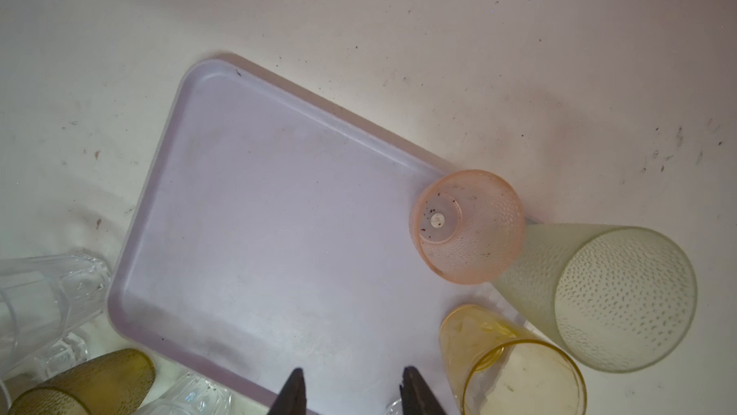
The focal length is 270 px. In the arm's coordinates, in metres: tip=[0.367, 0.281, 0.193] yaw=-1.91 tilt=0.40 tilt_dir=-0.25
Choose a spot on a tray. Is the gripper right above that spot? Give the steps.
Tray: pixel (274, 274)
Going straight down, the gripper lands at: (353, 269)
Gap right in the picture ≈ -0.079 m
Gap up in the picture ≈ -0.005 m
Picture right, in the arm's axes = (cos(yaw), sin(yaw)) = (cos(-1.91), sin(-1.91)) = (-0.333, -0.943)
Picture up, in the arm's axes = (-sin(yaw), cos(yaw)) = (0.943, -0.333)
Move = gap right · picture right + gap up · picture up = -0.079 · (-0.333, -0.943) + (-0.005) · (0.943, -0.333) = (0.022, 0.076) m
Goal = tip + move = (0.367, 0.281) + (0.022, 0.076) = (0.389, 0.357) m
Length of the move = √(0.022² + 0.076²) = 0.079 m
Lined up (within 0.02 m)? 0.079 ≥ 0.02, so no
